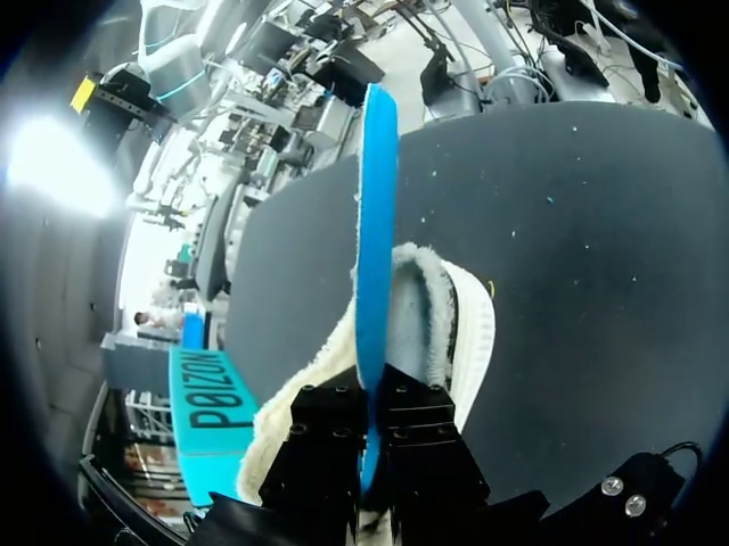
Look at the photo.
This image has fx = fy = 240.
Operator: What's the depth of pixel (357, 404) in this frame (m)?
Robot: 0.074 metres
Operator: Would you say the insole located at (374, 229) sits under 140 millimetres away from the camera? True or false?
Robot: True
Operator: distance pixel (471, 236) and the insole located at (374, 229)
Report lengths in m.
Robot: 0.104 metres
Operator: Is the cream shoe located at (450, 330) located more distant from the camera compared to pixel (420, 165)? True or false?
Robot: False
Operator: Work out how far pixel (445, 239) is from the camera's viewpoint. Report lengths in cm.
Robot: 16.7 centimetres
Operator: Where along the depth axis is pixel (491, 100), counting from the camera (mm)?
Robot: 590 millimetres
